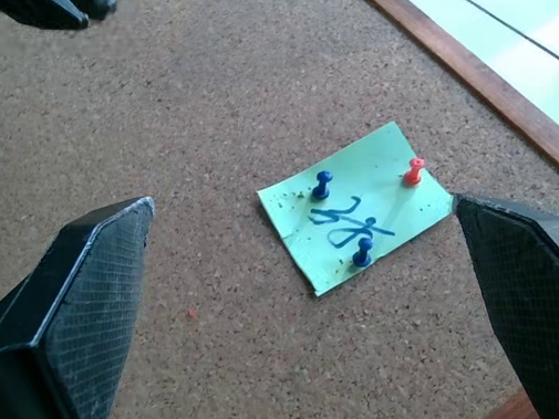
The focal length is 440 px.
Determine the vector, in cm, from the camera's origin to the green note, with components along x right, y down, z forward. (4.4, 1.1, 19.2)
